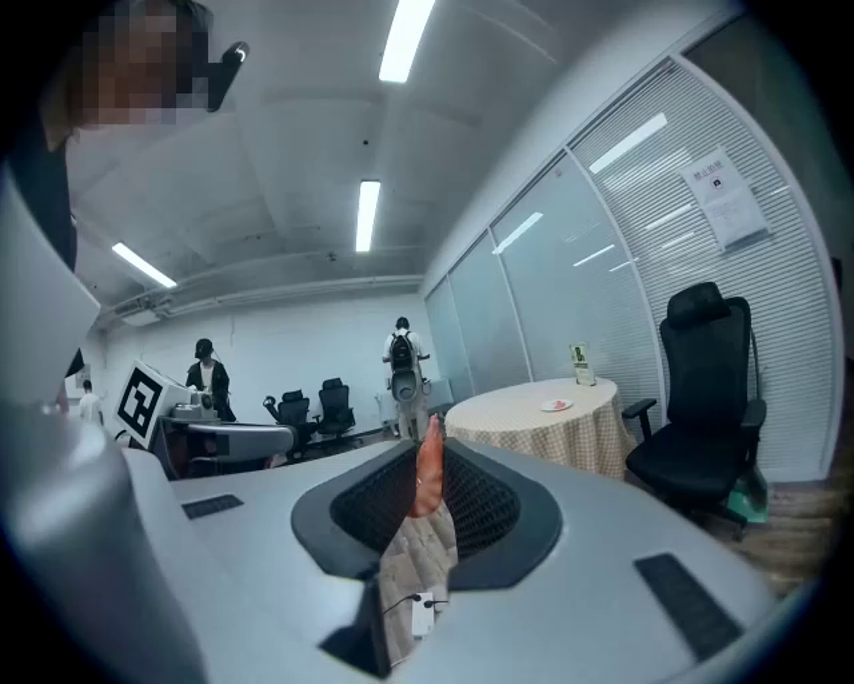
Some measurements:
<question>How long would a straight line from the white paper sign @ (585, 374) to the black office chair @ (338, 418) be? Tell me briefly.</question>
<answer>Straight line: 300.4cm.</answer>
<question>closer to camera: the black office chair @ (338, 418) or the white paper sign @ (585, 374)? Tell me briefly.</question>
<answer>Pretty sure it's the white paper sign.</answer>
